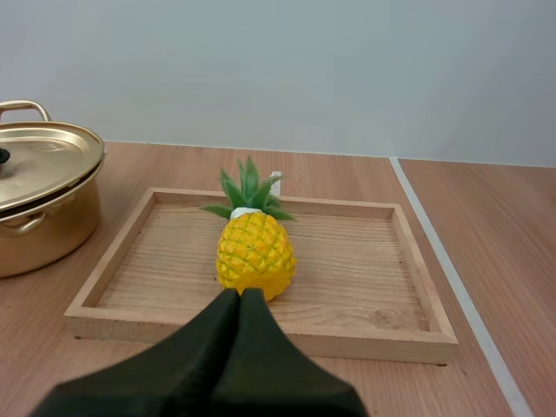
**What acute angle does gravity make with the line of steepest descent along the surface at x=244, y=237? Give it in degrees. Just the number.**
72

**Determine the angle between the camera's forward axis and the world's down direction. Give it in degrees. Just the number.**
54

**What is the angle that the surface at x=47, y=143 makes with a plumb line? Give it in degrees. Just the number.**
85

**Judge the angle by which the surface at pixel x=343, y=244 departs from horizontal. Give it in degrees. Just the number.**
1

